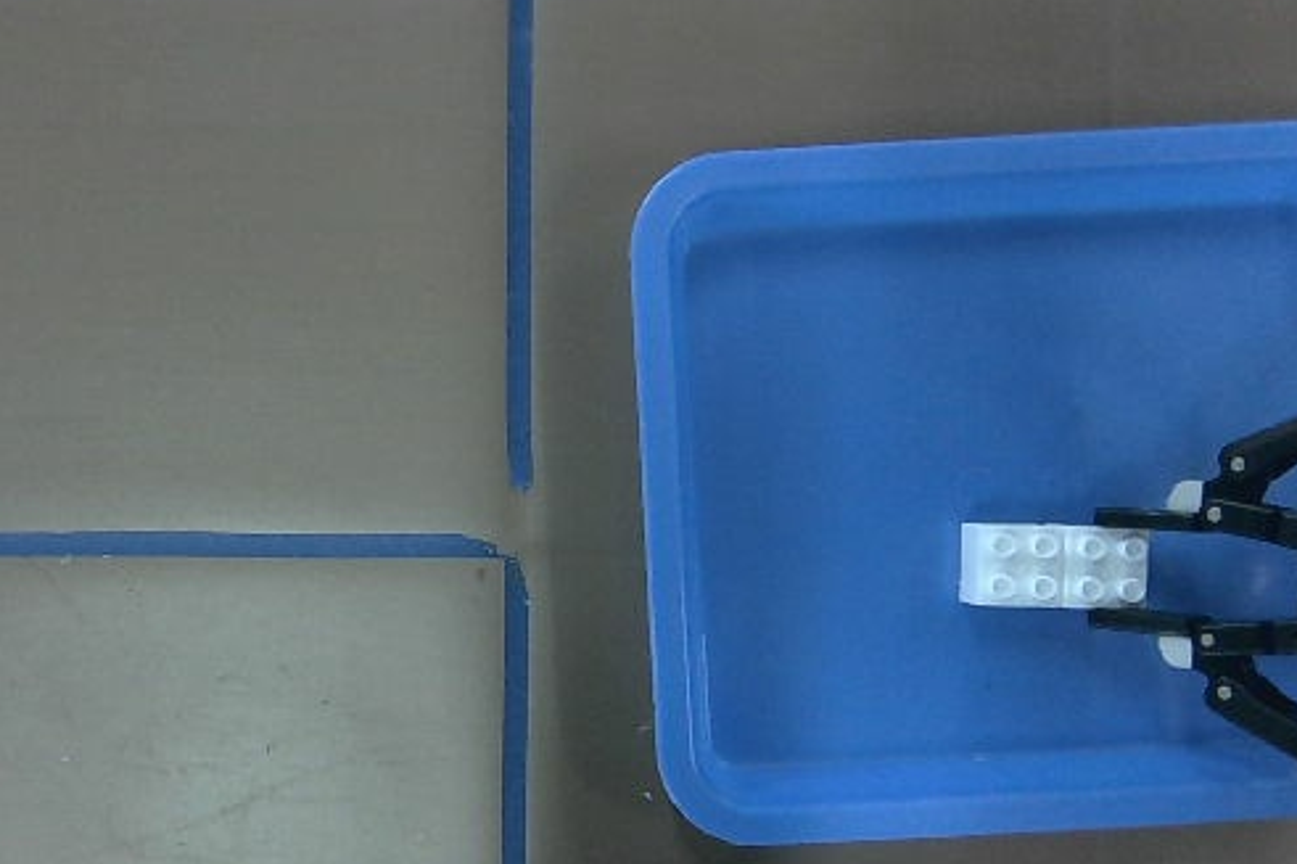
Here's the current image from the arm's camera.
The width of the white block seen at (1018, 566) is 3.2 cm.
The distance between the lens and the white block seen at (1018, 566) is 47.8 cm.
